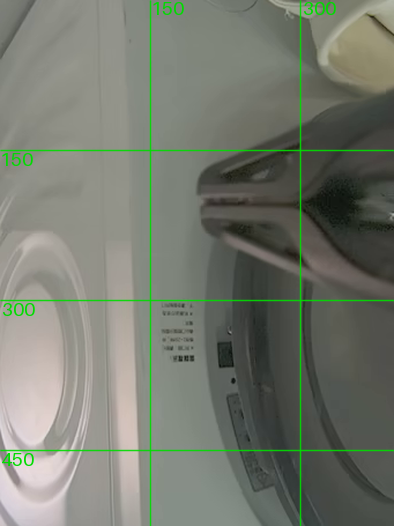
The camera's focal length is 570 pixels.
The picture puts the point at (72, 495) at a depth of 48.5 centimetres.
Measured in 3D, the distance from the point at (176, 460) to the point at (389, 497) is 25.2 centimetres.
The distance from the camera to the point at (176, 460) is 45.0 centimetres.
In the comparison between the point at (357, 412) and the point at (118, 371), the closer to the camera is the point at (118, 371).
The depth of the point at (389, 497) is 58.7 centimetres.
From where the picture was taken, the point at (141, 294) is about 45.1 centimetres away.
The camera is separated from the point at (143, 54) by 49.1 centimetres.
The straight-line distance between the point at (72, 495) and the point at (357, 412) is 27.3 centimetres.
